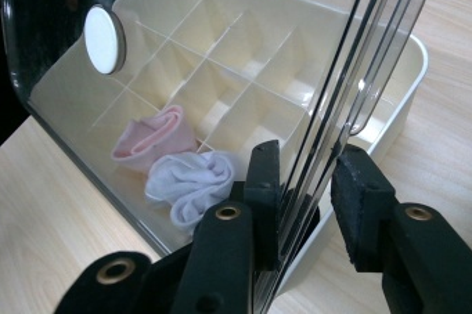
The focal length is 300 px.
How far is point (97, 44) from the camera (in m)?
0.271
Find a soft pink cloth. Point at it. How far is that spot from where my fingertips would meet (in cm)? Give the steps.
Where the fingertips would meet: pixel (304, 165), depth ≈ 11.2 cm
Soft pink cloth: pixel (157, 137), depth ≈ 22.2 cm
Forward = object depth − fingertip depth = 22.2 − 11.2 = 11.0 cm
Right of the fingertips ≈ -10.0 cm
Down from the fingertips ≈ -1.4 cm
Distance = √(forward² + right² + down²) = √(11.0² + (-10.0)² + (-1.4)²) = 14.9 cm
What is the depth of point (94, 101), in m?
0.288
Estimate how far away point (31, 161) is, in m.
0.360
